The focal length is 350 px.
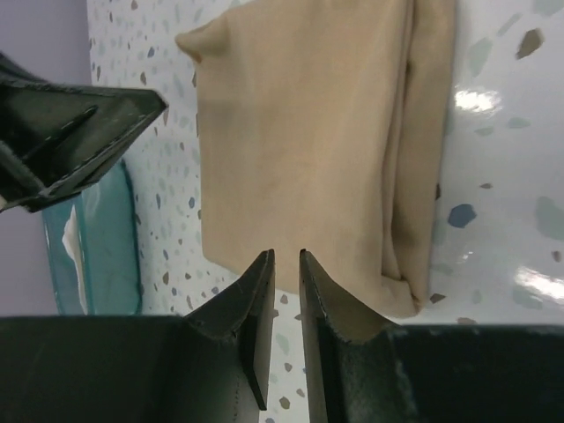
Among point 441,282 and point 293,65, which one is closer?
point 441,282

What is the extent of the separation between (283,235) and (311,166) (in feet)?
0.20

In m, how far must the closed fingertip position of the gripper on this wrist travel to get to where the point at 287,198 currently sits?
0.12

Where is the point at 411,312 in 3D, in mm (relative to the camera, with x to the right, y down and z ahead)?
(73, 57, 206)

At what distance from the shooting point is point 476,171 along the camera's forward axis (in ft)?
0.60

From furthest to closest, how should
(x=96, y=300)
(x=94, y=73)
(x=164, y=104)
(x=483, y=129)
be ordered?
1. (x=94, y=73)
2. (x=96, y=300)
3. (x=164, y=104)
4. (x=483, y=129)

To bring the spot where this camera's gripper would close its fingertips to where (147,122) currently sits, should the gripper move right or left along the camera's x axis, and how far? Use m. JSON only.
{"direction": "left", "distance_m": 0.081}

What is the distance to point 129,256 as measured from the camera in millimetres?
532

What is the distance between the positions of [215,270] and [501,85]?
12.28 inches

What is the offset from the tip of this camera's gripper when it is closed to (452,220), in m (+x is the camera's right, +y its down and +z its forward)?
(0.093, -0.016, 0.045)

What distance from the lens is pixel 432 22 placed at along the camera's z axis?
0.18m

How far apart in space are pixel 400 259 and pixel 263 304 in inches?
5.34

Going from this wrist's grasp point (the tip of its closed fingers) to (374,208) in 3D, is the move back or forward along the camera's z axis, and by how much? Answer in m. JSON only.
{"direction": "forward", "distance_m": 0.045}

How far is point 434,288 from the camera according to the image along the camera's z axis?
0.684 feet

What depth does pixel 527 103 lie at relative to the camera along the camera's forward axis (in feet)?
0.53

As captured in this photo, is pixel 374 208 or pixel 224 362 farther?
pixel 374 208

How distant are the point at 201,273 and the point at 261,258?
297 mm

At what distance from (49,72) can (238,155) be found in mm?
480

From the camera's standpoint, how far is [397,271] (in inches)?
7.91

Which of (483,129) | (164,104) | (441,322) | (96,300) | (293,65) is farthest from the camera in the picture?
(96,300)

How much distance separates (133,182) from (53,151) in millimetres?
330

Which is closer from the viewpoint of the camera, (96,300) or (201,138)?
(201,138)

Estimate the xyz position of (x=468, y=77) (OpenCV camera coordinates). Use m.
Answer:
(0.093, -0.072, 0.177)

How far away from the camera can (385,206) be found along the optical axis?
0.645 ft

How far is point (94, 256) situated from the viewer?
473 millimetres

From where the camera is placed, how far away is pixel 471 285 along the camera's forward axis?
0.632 ft

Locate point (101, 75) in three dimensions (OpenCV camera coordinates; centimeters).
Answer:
(-29.7, -22.4, 54.3)
